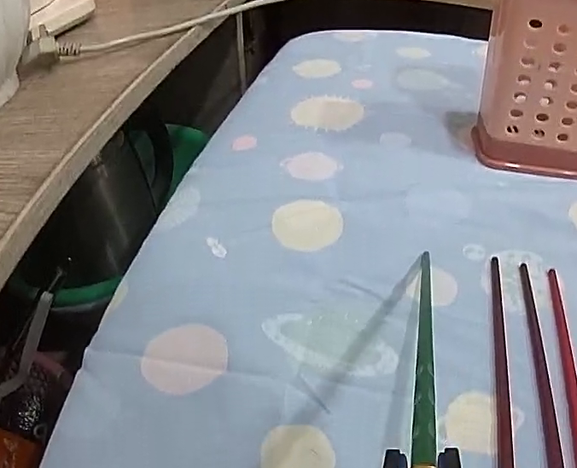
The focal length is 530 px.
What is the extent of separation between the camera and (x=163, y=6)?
0.511 m

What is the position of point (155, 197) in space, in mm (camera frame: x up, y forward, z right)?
(53, 695, -180)

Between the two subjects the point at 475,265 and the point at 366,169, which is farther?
the point at 366,169

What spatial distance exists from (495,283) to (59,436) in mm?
260

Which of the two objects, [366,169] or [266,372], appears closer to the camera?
[266,372]

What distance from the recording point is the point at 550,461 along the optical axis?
204mm

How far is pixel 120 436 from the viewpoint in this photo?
9.57 inches

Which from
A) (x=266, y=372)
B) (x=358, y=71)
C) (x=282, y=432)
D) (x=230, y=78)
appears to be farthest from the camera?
(x=230, y=78)

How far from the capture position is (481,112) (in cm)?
38.3

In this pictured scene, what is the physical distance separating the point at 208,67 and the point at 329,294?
0.522 m

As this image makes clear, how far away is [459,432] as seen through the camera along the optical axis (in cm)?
22.4

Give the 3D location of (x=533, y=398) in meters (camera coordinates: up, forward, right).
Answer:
(-0.081, 0.231, 0.121)

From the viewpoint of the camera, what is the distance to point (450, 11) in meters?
0.619

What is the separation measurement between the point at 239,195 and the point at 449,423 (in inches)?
8.35

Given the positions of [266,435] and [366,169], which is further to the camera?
[366,169]

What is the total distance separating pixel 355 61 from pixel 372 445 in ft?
1.335

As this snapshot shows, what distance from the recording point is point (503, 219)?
32.8 centimetres

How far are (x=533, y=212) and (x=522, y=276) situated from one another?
0.212 ft

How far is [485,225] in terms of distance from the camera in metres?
0.325

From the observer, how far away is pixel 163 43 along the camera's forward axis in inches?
16.75

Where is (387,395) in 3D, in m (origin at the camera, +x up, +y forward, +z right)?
(-0.079, 0.244, 0.047)

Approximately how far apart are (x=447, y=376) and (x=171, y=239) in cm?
19.7

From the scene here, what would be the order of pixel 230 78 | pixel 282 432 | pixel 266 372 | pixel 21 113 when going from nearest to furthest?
pixel 282 432 < pixel 266 372 < pixel 21 113 < pixel 230 78
